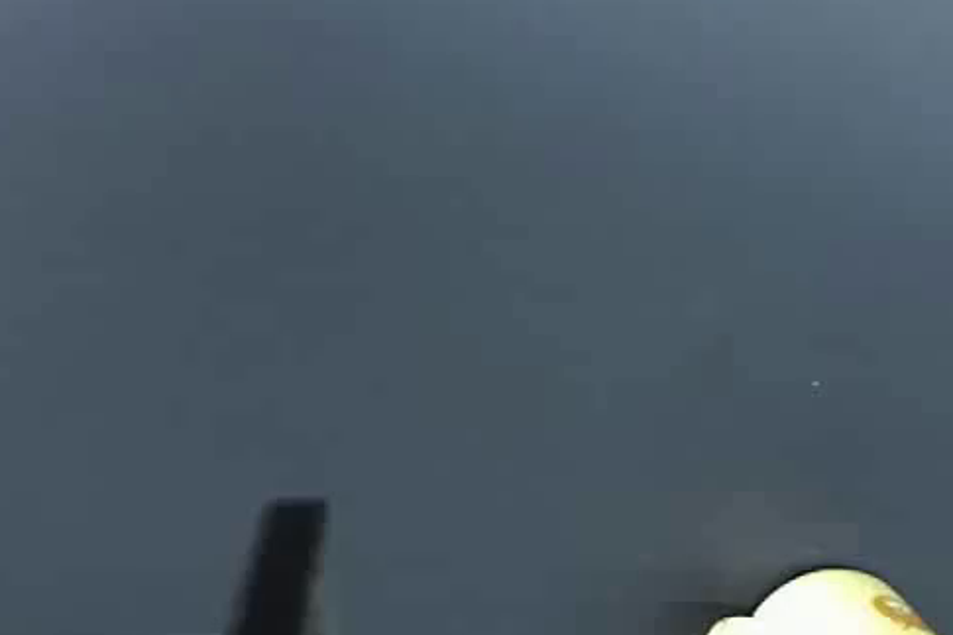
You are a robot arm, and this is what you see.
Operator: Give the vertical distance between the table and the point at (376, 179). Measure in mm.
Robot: 0 mm
